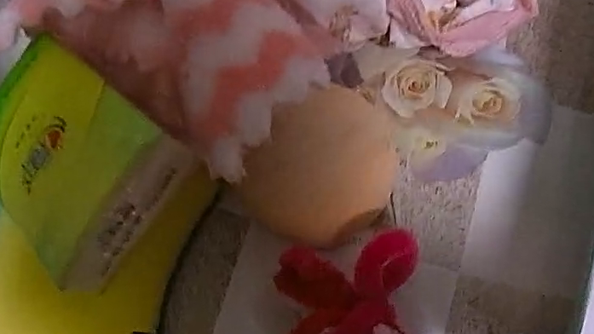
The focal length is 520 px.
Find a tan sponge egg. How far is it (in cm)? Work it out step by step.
Position in the image: (323, 169)
Edge pixels: (280, 236), (369, 102)
Span in the image = √((369 - 280)² + (236 - 102)²) = 161 px
Actual span ≈ 4.9 cm
Depth = focal length × actual span / span in the image = 520 × 4.9 / 161 = 15.8 cm
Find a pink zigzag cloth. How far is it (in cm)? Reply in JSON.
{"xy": [184, 7], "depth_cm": 11.4}
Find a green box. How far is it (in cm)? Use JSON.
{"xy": [81, 152], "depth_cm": 11.9}
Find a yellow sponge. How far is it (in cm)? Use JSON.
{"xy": [71, 322], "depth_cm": 13.1}
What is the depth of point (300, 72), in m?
0.11
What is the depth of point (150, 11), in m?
0.12
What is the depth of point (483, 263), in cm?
14.9
